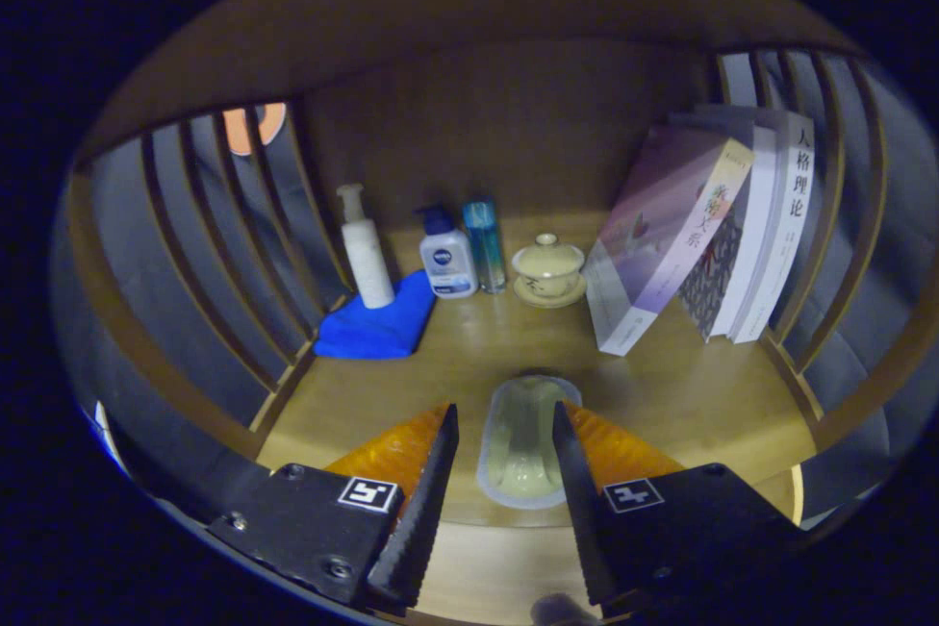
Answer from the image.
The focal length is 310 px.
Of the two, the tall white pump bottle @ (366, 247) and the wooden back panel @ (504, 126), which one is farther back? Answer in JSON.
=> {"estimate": "tall white pump bottle"}
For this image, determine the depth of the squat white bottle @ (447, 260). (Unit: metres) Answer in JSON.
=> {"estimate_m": 0.365}
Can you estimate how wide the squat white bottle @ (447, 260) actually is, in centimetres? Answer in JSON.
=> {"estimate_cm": 6.2}
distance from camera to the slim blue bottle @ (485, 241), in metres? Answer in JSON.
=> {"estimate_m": 0.358}
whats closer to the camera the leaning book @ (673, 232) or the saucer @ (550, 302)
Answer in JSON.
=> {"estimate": "leaning book"}
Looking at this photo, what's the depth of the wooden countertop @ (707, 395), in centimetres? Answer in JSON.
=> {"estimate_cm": 21.6}
